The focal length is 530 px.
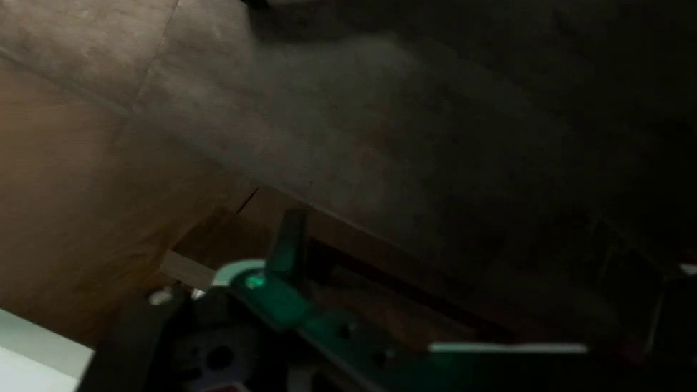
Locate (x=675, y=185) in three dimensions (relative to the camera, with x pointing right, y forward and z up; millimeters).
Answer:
(811, 1308, 26)

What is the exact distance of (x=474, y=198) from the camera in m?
1.338

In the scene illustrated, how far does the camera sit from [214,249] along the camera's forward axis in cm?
45.1

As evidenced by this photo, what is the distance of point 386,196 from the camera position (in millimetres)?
1342

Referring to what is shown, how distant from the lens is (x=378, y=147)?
1307 mm

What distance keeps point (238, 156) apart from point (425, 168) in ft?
1.550

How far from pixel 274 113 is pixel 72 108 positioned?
441mm

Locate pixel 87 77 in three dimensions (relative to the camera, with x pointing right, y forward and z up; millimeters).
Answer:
(-634, 1266, 288)

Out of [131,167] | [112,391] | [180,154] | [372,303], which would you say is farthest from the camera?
[180,154]

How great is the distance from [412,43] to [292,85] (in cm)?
30.6

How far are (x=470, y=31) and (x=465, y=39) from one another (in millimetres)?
23

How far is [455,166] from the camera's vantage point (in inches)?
51.81

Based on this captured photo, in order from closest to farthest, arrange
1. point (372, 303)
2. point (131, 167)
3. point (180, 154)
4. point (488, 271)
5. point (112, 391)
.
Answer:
point (112, 391), point (372, 303), point (131, 167), point (180, 154), point (488, 271)

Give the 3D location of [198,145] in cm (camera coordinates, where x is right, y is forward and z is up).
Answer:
(-37.5, 131.0, 12.6)

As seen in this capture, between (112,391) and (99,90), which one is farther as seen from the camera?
(99,90)

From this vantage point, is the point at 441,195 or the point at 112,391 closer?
the point at 112,391

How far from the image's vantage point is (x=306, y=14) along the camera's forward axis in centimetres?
122.3

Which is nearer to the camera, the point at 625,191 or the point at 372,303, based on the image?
the point at 372,303

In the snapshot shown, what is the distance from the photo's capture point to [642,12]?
1.208 metres

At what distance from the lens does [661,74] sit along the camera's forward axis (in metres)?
1.242

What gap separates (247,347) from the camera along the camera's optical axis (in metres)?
0.115

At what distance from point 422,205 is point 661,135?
60.2 cm

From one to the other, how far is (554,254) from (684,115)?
0.455m
